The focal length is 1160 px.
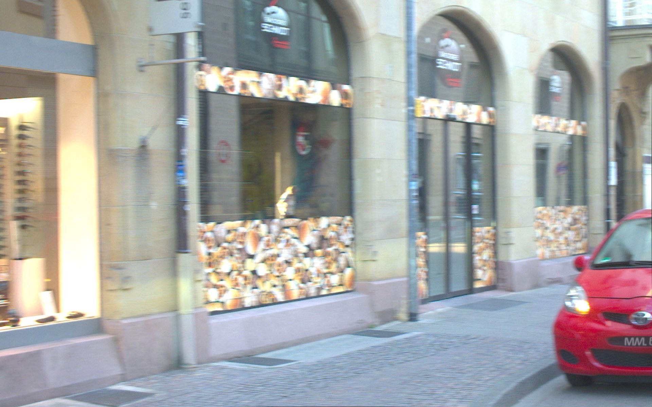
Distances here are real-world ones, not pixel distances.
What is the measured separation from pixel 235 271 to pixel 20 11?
2917mm

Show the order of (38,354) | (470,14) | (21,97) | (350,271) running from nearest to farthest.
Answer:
(38,354)
(21,97)
(350,271)
(470,14)

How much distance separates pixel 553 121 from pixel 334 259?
273 inches

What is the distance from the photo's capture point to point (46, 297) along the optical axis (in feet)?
30.5

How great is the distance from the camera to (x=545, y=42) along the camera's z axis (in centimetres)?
1685

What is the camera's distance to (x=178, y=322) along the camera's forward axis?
935 centimetres

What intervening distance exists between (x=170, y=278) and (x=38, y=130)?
1.81 meters

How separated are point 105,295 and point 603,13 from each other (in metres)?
12.5

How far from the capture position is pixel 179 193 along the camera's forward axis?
31.0 ft

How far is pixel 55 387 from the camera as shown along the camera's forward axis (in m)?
8.20

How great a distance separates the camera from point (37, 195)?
32.7 feet

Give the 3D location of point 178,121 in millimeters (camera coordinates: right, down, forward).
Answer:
(-1180, -629, 9462)

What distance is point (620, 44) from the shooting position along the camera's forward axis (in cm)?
1985

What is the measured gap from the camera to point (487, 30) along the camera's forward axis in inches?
598

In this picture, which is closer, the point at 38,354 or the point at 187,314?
the point at 38,354

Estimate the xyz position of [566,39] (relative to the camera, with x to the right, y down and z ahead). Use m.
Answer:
(3.66, -2.40, 17.56)

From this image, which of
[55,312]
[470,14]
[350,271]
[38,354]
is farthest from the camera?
[470,14]

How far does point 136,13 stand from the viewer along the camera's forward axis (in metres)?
9.02

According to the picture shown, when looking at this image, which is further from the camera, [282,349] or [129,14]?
[282,349]

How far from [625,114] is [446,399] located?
12817 mm

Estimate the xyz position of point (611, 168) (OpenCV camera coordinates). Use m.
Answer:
(4.85, -0.51, 19.61)

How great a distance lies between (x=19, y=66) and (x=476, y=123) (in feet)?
26.6

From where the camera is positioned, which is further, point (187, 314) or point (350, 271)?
point (350, 271)
